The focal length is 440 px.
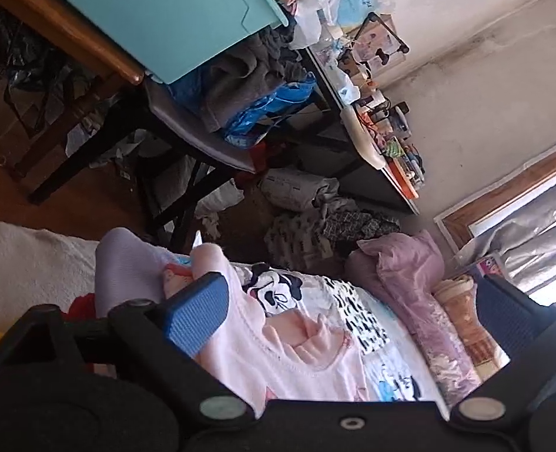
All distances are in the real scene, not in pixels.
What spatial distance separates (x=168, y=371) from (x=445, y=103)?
7.055ft

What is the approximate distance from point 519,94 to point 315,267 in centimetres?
128.2

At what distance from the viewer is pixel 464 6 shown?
169.1 centimetres

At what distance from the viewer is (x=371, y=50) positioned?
1.550 m

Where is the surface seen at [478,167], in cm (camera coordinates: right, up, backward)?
(91.4, 26.1, -184.8)

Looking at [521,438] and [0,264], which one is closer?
[521,438]

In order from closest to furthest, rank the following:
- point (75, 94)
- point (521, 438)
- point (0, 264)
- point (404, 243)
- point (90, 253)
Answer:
point (521, 438) < point (0, 264) < point (90, 253) < point (75, 94) < point (404, 243)

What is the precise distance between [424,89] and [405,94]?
0.100 m

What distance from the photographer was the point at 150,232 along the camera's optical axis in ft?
4.326

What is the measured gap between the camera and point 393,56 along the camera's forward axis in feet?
6.064

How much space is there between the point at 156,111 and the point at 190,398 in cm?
83.4

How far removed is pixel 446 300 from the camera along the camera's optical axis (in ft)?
4.742

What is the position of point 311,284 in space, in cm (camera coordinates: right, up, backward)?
(6.1, -11.1, -82.2)

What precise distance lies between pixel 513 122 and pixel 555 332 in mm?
2078

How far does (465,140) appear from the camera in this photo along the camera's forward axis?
189.4cm

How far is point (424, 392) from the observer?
3.741 feet

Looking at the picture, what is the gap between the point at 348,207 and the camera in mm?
1764

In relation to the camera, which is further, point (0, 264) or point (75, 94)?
point (75, 94)

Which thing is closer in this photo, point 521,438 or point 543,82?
point 521,438

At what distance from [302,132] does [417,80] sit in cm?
64.1

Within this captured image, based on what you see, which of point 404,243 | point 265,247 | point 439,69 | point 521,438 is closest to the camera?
point 521,438

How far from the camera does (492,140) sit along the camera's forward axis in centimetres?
183.7

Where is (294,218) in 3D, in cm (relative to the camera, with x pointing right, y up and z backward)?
(6.6, 3.0, -173.2)
